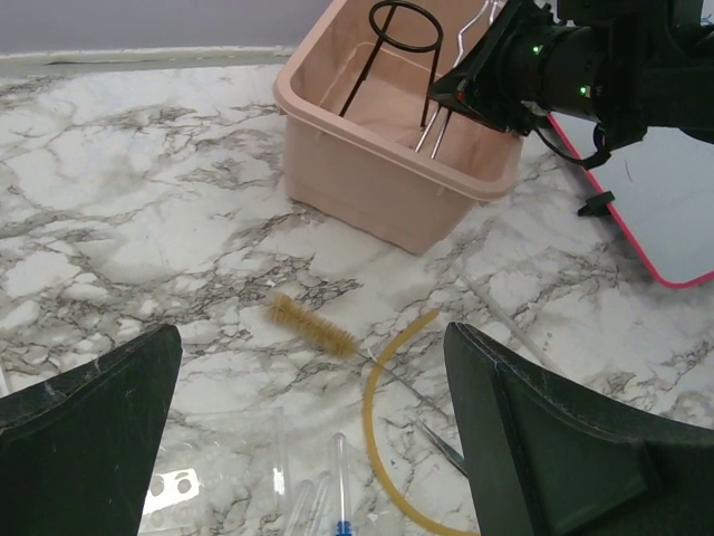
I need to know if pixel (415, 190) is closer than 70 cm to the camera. yes
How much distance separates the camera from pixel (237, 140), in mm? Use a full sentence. The camera sees pixel (237, 140) at a depth of 539 mm.
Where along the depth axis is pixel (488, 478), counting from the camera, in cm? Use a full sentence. In camera coordinates, pixel (488, 478) has a depth of 11.2 cm.
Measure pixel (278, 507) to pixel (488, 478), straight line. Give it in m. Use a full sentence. In the real scene, pixel (278, 507) and pixel (488, 478) are separated by 0.306 m, point to point.
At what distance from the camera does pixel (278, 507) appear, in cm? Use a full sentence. Relative to the camera, pixel (278, 507) sits at a depth of 36.9 cm.
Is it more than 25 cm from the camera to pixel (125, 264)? yes
